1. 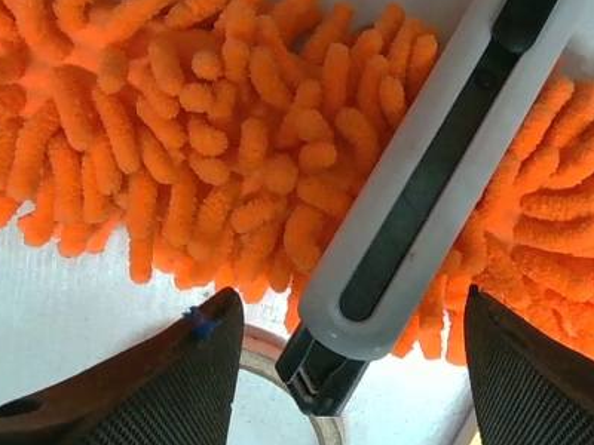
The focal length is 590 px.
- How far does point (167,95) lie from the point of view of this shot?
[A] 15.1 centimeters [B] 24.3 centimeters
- A
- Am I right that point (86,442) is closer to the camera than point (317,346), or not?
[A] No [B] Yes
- B
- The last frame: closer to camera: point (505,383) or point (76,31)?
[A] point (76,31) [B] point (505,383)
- B
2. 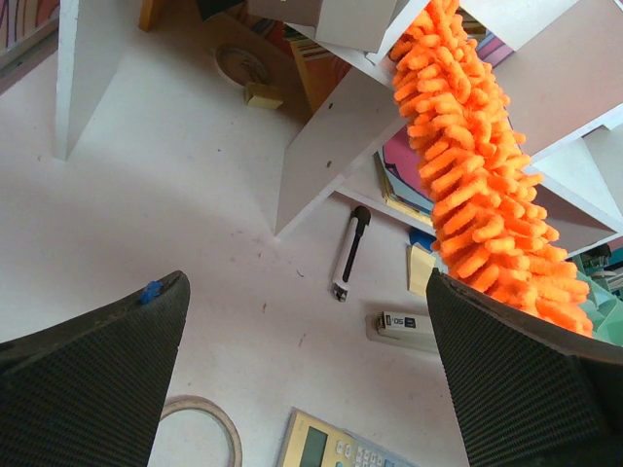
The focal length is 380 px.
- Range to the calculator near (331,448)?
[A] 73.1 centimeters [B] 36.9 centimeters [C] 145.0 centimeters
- B
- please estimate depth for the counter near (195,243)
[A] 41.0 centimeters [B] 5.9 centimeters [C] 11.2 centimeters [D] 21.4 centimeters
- A
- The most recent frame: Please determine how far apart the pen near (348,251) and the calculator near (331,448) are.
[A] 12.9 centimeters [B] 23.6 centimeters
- B
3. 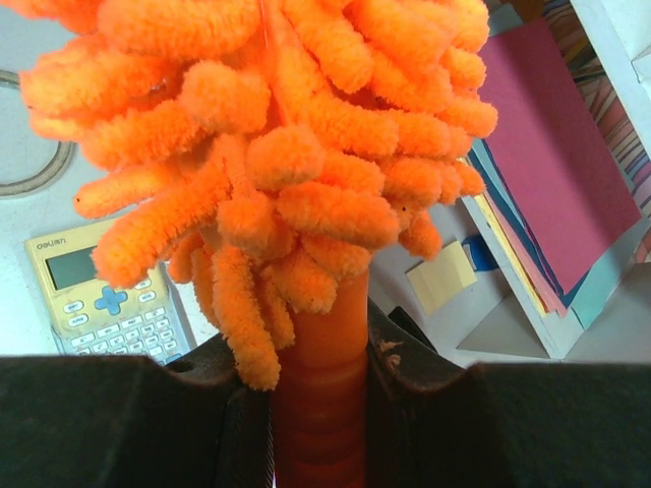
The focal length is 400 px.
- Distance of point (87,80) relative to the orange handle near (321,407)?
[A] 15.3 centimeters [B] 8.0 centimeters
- B
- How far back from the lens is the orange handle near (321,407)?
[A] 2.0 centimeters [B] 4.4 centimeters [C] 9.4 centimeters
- C
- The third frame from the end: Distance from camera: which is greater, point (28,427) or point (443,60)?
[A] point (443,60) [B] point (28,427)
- A
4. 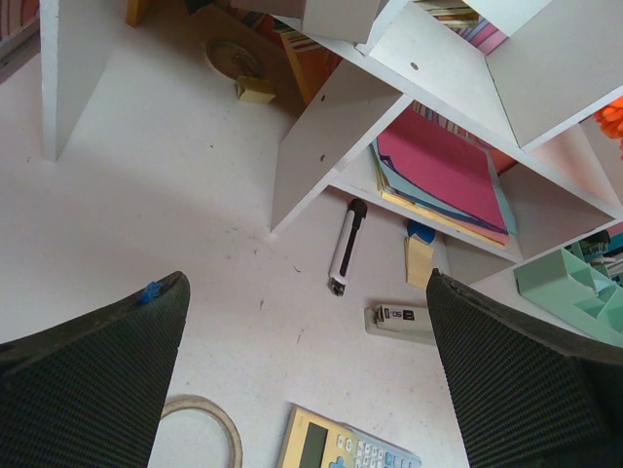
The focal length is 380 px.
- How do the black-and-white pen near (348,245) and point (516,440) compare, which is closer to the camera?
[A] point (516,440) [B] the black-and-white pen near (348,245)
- A
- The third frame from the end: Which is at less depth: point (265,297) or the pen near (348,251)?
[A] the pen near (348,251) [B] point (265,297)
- B
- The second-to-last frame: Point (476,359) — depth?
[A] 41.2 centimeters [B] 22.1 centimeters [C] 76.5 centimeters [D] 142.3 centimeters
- A
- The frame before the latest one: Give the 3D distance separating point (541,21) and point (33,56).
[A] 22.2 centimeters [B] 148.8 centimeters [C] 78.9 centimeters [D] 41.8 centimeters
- D
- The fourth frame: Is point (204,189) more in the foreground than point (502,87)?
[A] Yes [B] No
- B
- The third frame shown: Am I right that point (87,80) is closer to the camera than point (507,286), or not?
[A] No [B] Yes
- B
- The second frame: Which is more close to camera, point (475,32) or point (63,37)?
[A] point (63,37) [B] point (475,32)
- A
